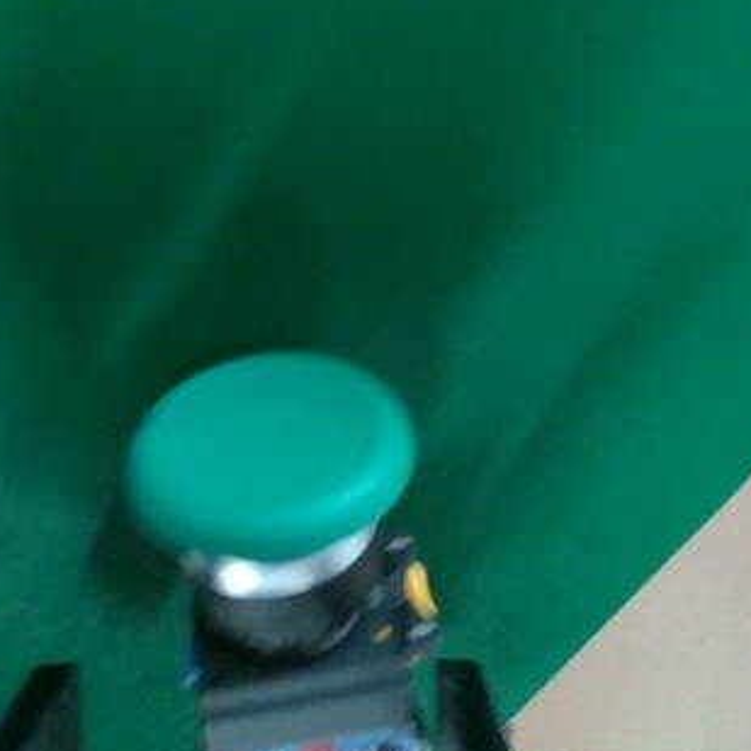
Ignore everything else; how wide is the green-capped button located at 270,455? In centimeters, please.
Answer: 3.8 centimeters
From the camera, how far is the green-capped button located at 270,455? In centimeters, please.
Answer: 12.1 centimeters
